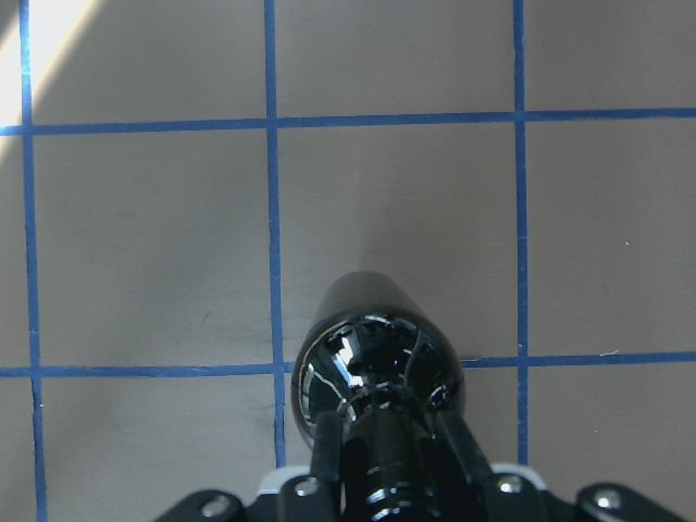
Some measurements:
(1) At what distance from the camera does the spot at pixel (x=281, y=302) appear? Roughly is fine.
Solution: It's 50 centimeters away.
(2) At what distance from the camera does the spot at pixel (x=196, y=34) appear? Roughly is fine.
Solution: It's 49 centimeters away.
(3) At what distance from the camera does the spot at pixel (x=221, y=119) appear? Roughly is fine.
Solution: It's 49 centimeters away.
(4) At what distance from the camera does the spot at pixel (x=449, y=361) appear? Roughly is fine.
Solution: It's 20 centimeters away.
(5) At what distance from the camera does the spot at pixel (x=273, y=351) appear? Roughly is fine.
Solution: It's 50 centimeters away.
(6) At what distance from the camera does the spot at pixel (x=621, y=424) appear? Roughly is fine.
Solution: It's 50 centimeters away.
